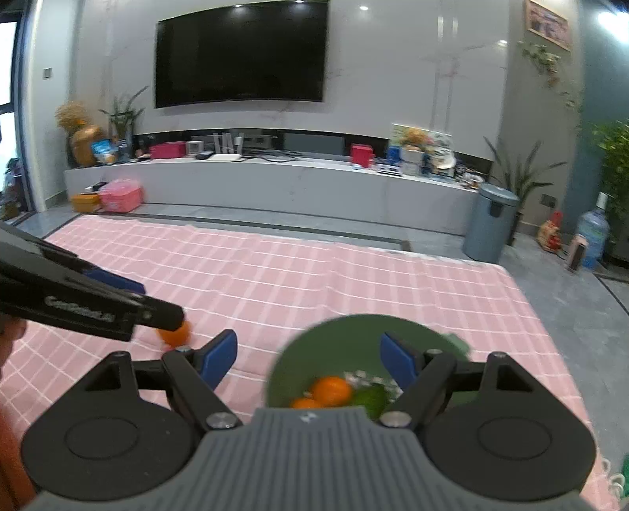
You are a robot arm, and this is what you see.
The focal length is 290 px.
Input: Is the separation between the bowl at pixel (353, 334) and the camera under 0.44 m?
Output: yes
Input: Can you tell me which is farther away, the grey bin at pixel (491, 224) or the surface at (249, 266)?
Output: the grey bin at pixel (491, 224)
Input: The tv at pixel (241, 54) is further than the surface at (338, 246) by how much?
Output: 0.89 m
